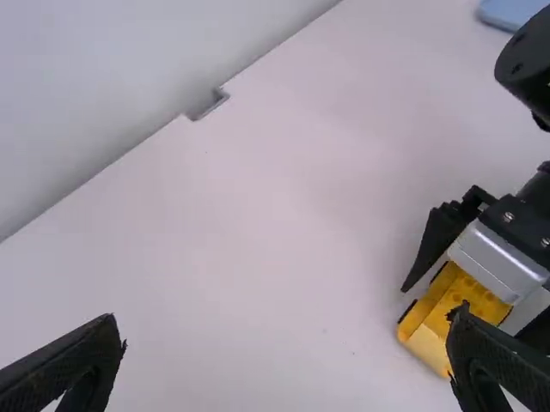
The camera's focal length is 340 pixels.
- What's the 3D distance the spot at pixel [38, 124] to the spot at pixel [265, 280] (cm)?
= 31.6
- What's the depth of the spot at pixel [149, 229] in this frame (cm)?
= 38.3
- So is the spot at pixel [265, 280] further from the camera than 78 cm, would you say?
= nope
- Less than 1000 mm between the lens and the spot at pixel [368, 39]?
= yep
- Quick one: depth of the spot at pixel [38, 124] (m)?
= 0.380
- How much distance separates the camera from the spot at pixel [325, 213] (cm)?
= 36.1
